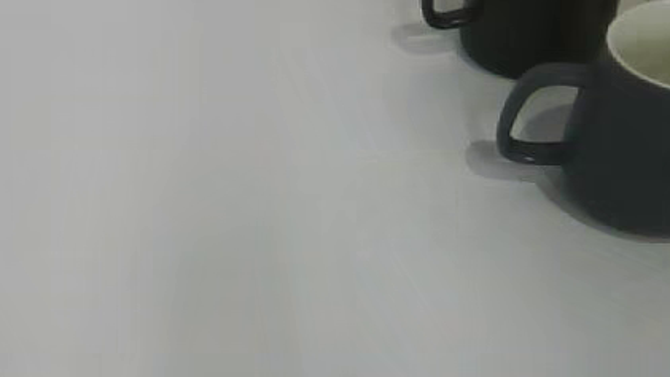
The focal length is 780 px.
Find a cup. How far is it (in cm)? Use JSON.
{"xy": [659, 156], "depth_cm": 34.7}
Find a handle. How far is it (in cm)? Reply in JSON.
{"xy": [553, 73], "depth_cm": 37.0}
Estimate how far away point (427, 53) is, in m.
0.505
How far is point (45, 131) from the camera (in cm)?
48.6
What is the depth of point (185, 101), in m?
0.495
